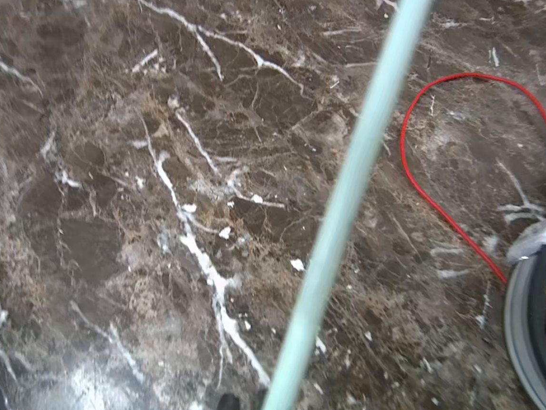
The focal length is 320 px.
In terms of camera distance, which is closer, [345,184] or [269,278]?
[345,184]

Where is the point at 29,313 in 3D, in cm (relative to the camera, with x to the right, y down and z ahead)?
(-18.7, 7.8, 22.6)

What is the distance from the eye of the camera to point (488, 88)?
33.6cm

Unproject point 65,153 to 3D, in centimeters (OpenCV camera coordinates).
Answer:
(-20.2, -4.6, 29.7)

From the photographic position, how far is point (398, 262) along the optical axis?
9.87 inches

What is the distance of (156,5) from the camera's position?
0.402 metres

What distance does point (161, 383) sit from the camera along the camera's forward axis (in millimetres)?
207

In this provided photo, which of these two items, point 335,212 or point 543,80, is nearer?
point 335,212

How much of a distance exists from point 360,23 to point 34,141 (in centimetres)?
36.7

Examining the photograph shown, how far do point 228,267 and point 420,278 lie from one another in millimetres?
144

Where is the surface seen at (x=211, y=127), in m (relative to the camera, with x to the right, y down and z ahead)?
(-0.061, -0.069, 0.311)

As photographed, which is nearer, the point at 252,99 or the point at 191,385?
the point at 191,385

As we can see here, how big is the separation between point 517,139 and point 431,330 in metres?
0.189

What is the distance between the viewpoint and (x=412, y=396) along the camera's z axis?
0.208 meters

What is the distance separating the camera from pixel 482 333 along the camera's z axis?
22.8cm

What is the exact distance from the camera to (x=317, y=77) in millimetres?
343

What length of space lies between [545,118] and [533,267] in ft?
0.584

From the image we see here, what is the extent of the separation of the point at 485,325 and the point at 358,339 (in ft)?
0.288

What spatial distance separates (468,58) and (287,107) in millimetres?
194

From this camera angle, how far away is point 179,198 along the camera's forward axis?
27.5 cm

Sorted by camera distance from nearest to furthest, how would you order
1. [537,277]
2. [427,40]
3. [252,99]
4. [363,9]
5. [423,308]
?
1. [537,277]
2. [423,308]
3. [252,99]
4. [427,40]
5. [363,9]

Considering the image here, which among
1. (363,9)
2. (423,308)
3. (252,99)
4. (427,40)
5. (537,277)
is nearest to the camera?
(537,277)

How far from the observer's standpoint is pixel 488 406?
0.207 m
